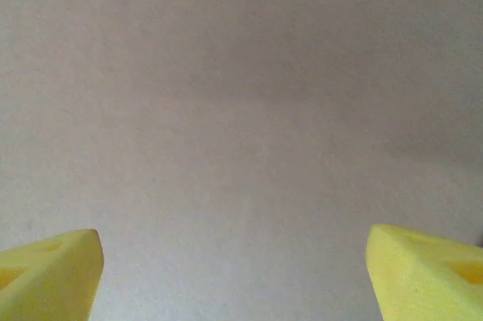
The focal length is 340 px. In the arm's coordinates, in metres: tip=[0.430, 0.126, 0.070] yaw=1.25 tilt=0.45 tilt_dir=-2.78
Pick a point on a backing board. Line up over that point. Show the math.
Backing board: at (212, 82)
Where the gripper would land: (268, 187)
Offset right in the picture: about -0.024 m
Offset up in the picture: about 0.045 m
Picture right, in the arm's axes = (cos(yaw), sin(yaw)) = (cos(1.25), sin(1.25)) = (0.315, 0.949)
Picture up, in the arm's axes = (-sin(yaw), cos(yaw)) = (-0.949, 0.315)
Move = offset right * picture right + offset up * picture up = -0.024 * (0.315, 0.949) + 0.045 * (-0.949, 0.315) = (-0.050, -0.009) m
Goal = tip + move = (0.430, 0.126) + (-0.050, -0.009) = (0.380, 0.117) m
Length of the move = sqrt((-0.050)^2 + (-0.009)^2) = 0.051 m
Lined up before moving (within 0.02 m)? 0.051 >= 0.02, so no
